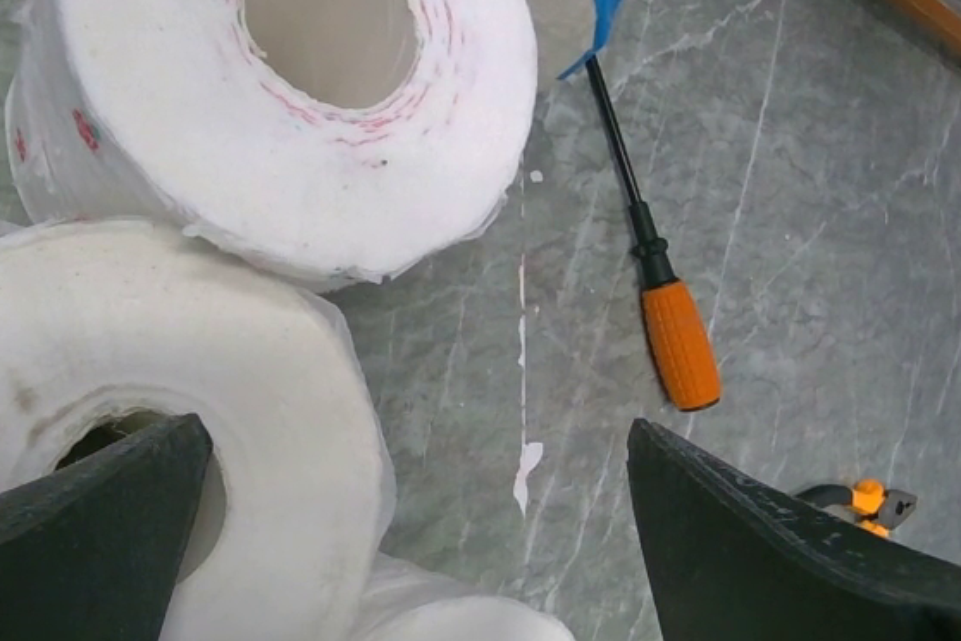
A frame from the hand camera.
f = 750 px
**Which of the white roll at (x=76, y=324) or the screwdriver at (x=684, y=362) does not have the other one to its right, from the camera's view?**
the screwdriver

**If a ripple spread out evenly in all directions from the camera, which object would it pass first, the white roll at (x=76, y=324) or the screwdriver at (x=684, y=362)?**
the white roll

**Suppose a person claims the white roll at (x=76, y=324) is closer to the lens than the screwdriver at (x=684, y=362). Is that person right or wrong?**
right

